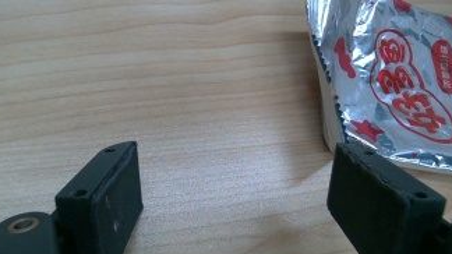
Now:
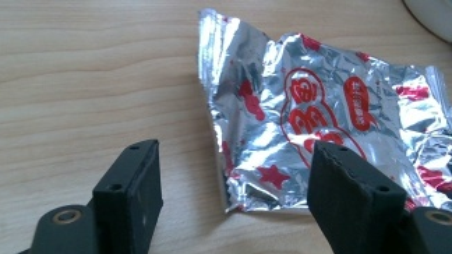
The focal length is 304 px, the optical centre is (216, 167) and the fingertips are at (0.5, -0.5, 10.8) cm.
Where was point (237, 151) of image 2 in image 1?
[334, 105]
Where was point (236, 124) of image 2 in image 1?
[333, 80]
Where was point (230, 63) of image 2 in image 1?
[331, 19]
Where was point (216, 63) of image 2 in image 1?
[320, 18]
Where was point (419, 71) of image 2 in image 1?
out of view
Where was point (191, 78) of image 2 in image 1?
[287, 36]
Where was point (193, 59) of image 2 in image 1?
[283, 19]
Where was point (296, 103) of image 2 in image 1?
[385, 64]
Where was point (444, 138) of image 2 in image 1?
out of view
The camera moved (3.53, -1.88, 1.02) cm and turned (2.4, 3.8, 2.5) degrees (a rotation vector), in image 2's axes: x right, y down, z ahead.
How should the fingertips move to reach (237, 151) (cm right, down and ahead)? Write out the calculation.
In image 1: (334, 105)
Lens distortion: small
Corrected for the turn = (334, 105) rotated by (-2.4, -3.8, -2.5) degrees = (308, 115)
Parallax in x = 308 - 237 = 71 px
Pixels from centre = 308 - 216 = 92 px
Depth = (focal length × move right - pixels from centre × move ahead) / parallax = (304 × 3.53 - 92 × 1.02) / 71 = (1073.12 - 93.84) / 71 = 979.28 / 71 = 13.8 cm
Right of the camera = (x - centre x) × depth / focal length = (237 - 216) × 13.8 / 304 = 1.0 cm
Down from the camera = (y - centre y) × depth / focal length = (151 - 167) × 13.8 / 304 = -0.7 cm
Offset = (right, down, depth) - fingertips = (1.0, -0.7, 13.8) - (0.5, -0.5, 10.8) = (0.5, -0.2, 3.0) cm
If I closed now, would that point be between the fingertips? no
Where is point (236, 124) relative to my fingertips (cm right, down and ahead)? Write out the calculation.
In image 1: (333, 80)
Lens distortion: small
Corrected for the turn = (333, 80) rotated by (-2.4, -3.8, -2.5) degrees = (306, 91)
Parallax in x = 306 - 236 = 70 px
Pixels from centre = 306 - 216 = 90 px
Depth = (focal length × move right - pixels from centre × move ahead) / parallax = (304 × 3.53 - 90 × 1.02) / 70 = (1073.12 - 91.8) / 70 = 981.32 / 70 = 14.0 cm
Right of the camera = (x - centre x) × depth / focal length = (236 - 216) × 14.0 / 304 = 0.9 cm
Down from the camera = (y - centre y) × depth / focal length = (124 - 167) × 14.0 / 304 = -2.0 cm
Offset = (right, down, depth) - fingertips = (0.9, -2.0, 14.0) - (0.5, -0.5, 10.8) = (0.4, -1.5, 3.2) cm
If I closed now, would that point be between the fingertips? no
